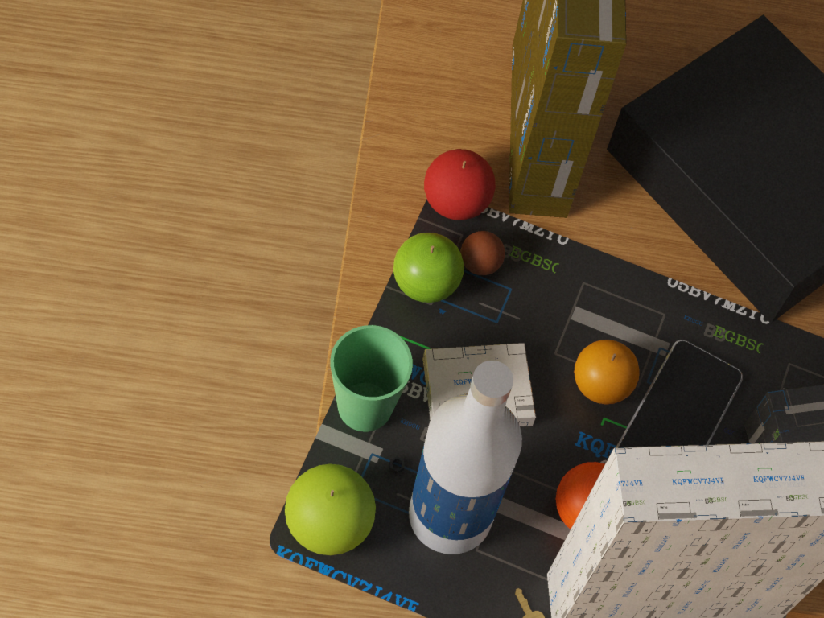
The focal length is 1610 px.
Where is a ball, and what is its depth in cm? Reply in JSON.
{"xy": [483, 253], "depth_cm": 153.2}
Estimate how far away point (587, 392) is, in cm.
148.7
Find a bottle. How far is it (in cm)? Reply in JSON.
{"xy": [466, 463], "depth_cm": 126.2}
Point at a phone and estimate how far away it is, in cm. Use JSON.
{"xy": [683, 400], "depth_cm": 151.7}
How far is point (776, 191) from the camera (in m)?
1.545
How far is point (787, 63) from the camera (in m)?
1.613
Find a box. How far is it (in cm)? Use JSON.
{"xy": [559, 96], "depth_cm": 141.6}
